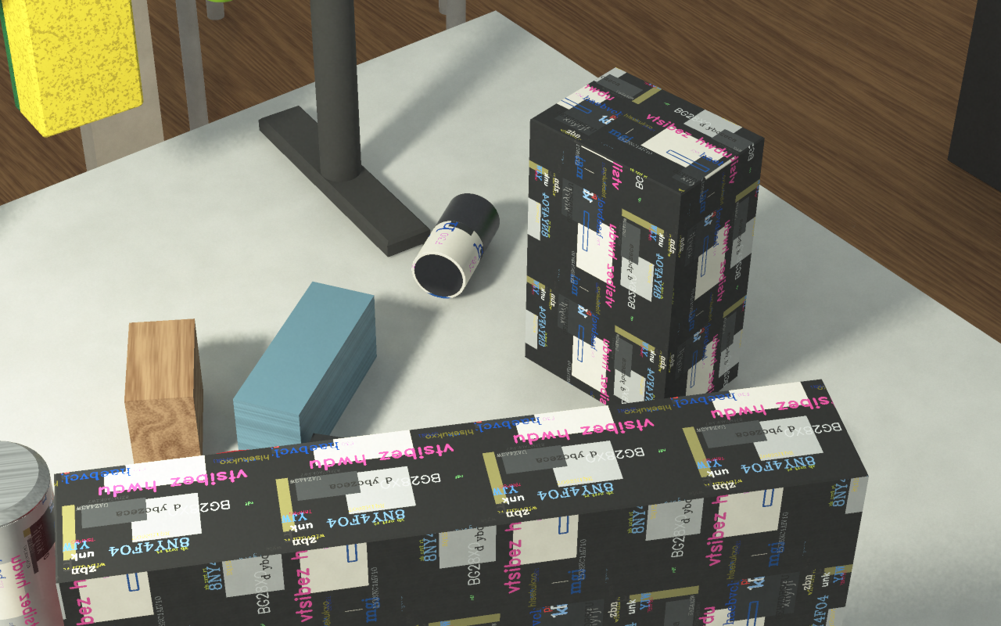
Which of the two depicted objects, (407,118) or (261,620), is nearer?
(261,620)

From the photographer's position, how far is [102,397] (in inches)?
40.92

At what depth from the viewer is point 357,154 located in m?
1.172

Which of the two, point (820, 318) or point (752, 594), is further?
point (820, 318)

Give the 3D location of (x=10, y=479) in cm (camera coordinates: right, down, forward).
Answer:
(-20.4, 6.9, 79.9)

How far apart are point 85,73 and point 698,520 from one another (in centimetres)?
48.7

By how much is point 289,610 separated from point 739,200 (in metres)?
0.367

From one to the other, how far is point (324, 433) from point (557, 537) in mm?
323

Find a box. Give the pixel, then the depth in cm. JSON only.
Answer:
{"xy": [638, 241], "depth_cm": 95.4}

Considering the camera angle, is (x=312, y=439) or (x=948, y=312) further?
(x=948, y=312)

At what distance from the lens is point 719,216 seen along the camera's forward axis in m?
0.956

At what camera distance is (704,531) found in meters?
0.720

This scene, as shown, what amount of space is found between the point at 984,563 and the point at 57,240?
0.568 m

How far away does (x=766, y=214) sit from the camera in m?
1.174

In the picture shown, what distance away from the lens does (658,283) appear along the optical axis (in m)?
0.959

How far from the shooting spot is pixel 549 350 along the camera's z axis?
1048 millimetres

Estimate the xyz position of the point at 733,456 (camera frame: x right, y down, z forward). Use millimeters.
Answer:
(88, 54, 724)

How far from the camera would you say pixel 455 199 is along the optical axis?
3.717 feet
